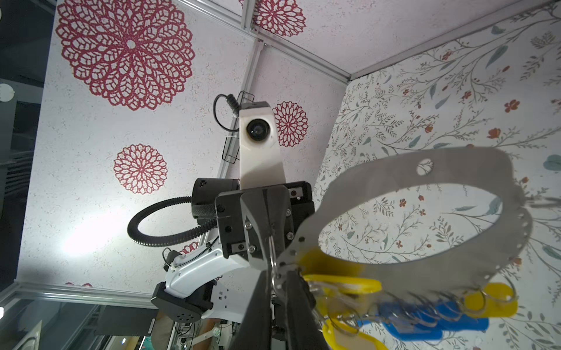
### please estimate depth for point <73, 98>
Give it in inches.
24 inches

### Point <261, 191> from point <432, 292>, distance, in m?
0.14 meters

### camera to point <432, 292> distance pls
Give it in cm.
13 centimeters

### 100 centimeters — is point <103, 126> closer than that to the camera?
yep

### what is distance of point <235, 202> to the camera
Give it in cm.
19 centimeters

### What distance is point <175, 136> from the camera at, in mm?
704 millimeters

